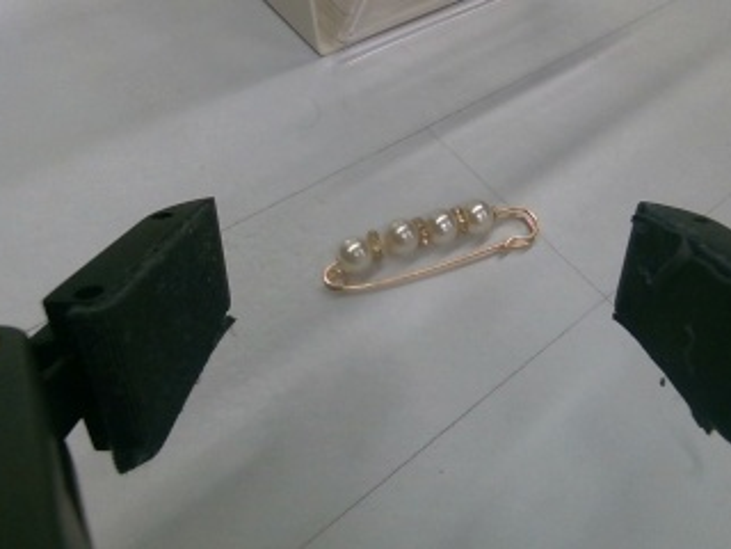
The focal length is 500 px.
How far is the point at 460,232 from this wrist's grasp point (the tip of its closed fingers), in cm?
6.5

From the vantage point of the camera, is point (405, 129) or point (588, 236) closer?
point (588, 236)

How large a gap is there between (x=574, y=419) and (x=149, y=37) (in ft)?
0.735

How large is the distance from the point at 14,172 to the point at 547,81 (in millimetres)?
210

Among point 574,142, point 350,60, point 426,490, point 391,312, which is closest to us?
point 426,490

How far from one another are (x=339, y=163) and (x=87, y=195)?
3.41 inches

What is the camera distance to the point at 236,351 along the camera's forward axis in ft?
0.477

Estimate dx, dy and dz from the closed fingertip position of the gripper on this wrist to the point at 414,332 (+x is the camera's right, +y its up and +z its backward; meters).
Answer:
(0.005, -0.022, -0.042)

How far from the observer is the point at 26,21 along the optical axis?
22.0 centimetres

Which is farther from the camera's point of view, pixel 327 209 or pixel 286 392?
pixel 327 209

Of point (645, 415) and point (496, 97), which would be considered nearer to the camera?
point (645, 415)

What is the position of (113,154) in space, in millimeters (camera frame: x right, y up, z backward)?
(-91, 43, -183)

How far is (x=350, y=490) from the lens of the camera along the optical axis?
0.127 meters

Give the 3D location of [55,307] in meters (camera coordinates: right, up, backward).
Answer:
(-0.041, -0.004, -0.068)

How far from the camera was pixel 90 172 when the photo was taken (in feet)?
0.585

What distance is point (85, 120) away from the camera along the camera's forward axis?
7.53 inches

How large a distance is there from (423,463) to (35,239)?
14.0 cm

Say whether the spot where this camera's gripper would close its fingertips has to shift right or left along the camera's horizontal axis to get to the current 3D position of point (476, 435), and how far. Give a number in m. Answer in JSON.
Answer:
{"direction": "right", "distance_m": 0.020}

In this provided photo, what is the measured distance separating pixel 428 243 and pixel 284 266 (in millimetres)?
48

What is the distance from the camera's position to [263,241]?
0.543ft

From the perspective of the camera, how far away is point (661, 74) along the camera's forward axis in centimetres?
21.7

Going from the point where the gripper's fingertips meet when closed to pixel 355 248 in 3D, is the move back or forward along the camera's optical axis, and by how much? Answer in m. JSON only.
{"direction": "forward", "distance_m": 0.048}

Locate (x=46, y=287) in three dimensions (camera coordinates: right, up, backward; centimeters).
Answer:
(-9.6, -0.4, -15.4)

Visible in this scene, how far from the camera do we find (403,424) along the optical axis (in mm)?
136

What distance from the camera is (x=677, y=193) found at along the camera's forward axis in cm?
18.2

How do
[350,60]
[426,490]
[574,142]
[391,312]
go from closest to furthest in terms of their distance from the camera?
[426,490] → [391,312] → [574,142] → [350,60]
